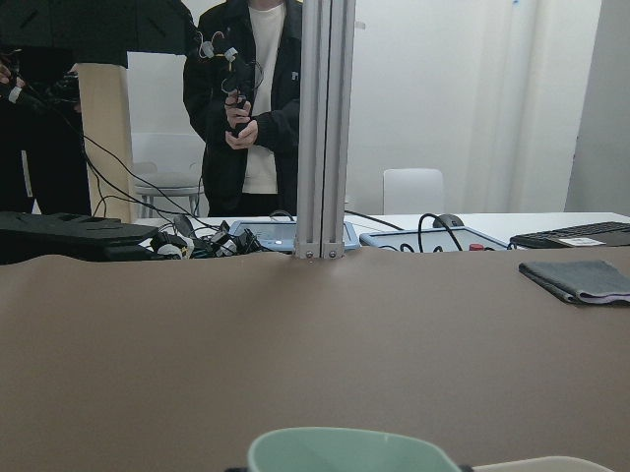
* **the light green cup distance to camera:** 7.9 inches
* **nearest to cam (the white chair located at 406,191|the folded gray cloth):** the folded gray cloth
